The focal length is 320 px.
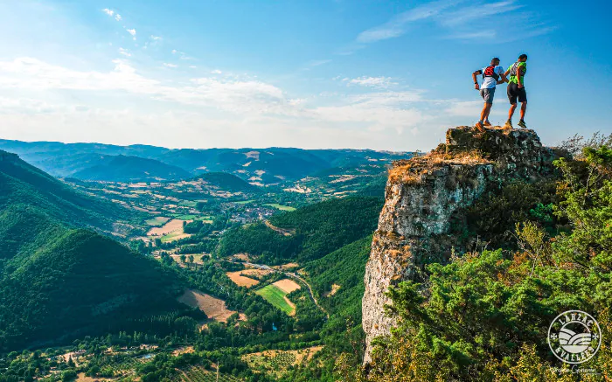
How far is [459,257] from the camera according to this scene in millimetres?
16812

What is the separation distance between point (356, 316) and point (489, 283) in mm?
70646

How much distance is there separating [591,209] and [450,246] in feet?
20.3

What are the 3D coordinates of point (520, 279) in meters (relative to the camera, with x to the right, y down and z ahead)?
(8.87, 3.65, 13.24)

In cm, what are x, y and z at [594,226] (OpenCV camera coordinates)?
(1204, 150, 1339)

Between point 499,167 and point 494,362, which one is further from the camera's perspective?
point 499,167

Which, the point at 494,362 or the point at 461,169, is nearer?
the point at 494,362

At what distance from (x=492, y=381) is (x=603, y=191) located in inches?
403

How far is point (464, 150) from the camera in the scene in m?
20.4

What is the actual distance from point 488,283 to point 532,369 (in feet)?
11.3

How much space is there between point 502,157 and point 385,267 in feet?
32.7

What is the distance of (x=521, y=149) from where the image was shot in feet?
64.3

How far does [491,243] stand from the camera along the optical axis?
17.6 meters

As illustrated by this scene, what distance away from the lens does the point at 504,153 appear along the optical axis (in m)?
19.6

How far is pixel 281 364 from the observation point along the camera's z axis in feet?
254

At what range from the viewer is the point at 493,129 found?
796 inches

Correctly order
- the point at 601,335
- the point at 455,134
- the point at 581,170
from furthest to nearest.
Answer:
the point at 455,134, the point at 581,170, the point at 601,335

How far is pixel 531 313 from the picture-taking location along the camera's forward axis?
36.2 feet

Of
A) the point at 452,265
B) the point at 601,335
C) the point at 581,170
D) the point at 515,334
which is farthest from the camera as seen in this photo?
the point at 581,170

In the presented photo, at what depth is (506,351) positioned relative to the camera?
10.9m

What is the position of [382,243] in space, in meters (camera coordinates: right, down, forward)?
(4.42, 3.03, 18.53)

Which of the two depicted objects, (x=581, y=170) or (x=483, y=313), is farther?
(x=581, y=170)

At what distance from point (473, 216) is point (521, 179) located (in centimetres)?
407
